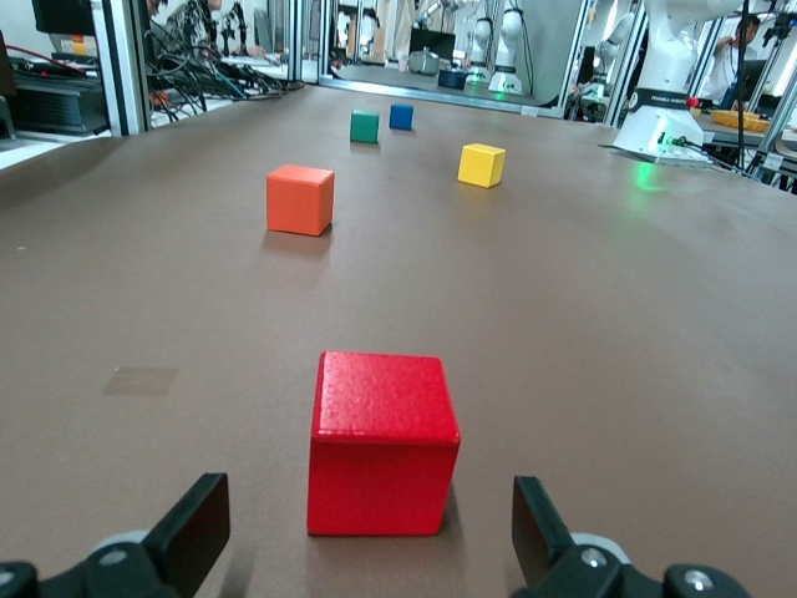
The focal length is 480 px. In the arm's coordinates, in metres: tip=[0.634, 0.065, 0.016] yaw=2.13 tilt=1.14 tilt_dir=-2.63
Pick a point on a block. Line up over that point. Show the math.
Block: pixel (386, 430)
Going straight down, the gripper lands at: (372, 486)
Error right in the picture ≈ 0.004 m
Error up in the picture ≈ 0.004 m
Picture right, in the arm's axes = (cos(yaw), sin(yaw)) = (cos(2.13), sin(2.13)) = (-0.531, 0.848)
Picture up, in the arm's axes = (-sin(yaw), cos(yaw)) = (-0.848, -0.531)
Move = error right · picture right + error up · picture up = 0.004 · (-0.531, 0.848) + 0.004 · (-0.848, -0.531) = (-0.006, 0.001) m
Goal = tip + move = (0.634, 0.065) + (-0.006, 0.001) = (0.628, 0.066) m
Length of the move = √((-0.006)² + 0.001²) = 0.006 m
Lined up before the move (within 0.02 m)? 0.006 < 0.02, so yes
